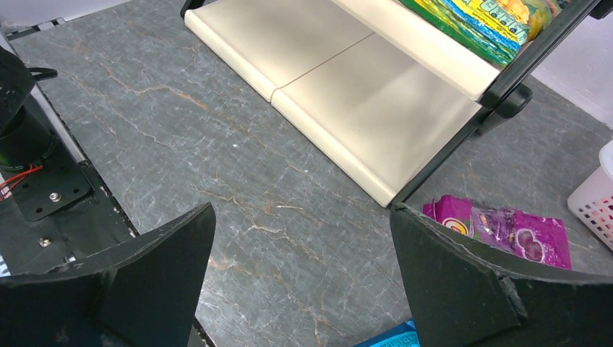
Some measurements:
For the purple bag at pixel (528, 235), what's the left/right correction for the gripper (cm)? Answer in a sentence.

Laterally, the purple bag at pixel (528, 235) lies away from the gripper tips by 25.9 centimetres right.

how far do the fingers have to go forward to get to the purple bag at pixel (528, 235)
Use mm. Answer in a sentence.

The axial distance from the jaws to the purple bag at pixel (528, 235) is 90 millimetres.

